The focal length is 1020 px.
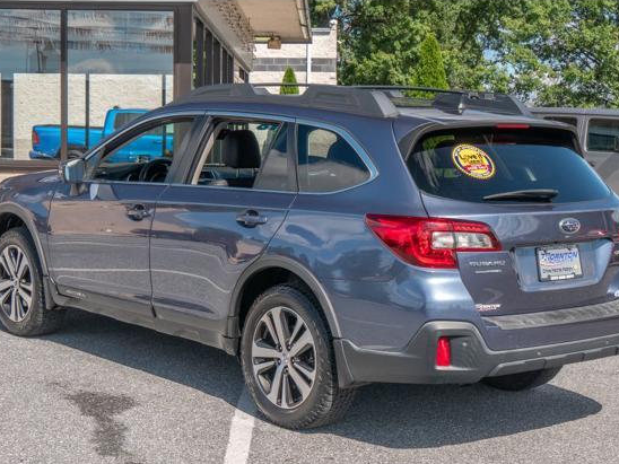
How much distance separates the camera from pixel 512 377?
6.28 meters

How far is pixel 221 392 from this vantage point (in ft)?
20.3

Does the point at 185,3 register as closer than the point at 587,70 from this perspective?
Yes

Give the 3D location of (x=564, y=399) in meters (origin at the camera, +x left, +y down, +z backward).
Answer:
(-1.56, 1.02, -6.23)

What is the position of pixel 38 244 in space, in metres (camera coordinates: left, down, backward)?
(1.92, 0.09, -7.24)

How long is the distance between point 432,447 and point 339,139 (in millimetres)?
1666

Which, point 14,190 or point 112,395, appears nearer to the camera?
point 112,395

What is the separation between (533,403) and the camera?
6.10 m

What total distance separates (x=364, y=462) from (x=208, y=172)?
7.14 feet

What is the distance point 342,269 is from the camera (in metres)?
5.00

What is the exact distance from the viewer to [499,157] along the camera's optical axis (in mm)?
5175

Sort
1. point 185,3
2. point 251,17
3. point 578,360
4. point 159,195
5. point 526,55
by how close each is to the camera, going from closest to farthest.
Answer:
point 578,360 → point 159,195 → point 185,3 → point 251,17 → point 526,55

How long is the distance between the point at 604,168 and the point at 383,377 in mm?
11282

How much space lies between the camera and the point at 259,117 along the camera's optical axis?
19.4 feet

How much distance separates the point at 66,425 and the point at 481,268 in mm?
2345

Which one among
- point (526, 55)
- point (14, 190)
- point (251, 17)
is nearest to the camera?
point (14, 190)

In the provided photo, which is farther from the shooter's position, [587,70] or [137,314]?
[587,70]

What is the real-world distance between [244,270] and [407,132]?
1194 millimetres

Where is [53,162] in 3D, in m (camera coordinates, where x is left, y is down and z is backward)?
(3.48, -0.95, -13.91)

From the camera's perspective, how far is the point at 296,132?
18.5 feet

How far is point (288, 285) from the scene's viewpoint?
17.7 feet

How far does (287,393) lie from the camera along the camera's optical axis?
5432 millimetres

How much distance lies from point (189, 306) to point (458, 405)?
1687mm
